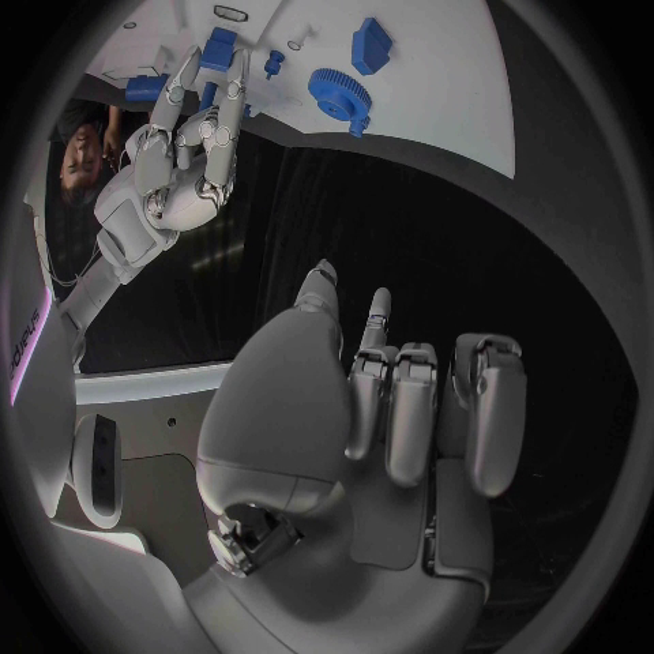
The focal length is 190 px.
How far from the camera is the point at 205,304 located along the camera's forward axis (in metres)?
1.324

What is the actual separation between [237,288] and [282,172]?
820 mm

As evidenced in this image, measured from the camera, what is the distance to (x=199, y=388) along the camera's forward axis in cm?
149.1

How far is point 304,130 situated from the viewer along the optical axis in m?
0.277

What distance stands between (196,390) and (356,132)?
1.963 m

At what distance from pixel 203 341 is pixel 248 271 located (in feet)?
2.308

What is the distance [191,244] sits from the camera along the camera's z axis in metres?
1.055

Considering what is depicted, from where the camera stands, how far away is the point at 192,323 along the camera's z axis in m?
1.348

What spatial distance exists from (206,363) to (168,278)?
787mm

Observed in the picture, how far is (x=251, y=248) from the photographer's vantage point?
128.3 centimetres

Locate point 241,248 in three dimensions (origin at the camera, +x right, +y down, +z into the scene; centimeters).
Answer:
(-65.4, -49.1, 125.0)

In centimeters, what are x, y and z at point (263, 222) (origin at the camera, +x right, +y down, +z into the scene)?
(-47.6, -62.9, 121.7)

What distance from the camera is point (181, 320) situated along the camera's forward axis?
4.215 feet

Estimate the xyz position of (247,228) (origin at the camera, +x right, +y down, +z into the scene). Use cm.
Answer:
(-59.1, -59.2, 118.8)

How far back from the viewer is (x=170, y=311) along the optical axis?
119.7cm

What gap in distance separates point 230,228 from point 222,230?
62 mm

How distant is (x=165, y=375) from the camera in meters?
1.317
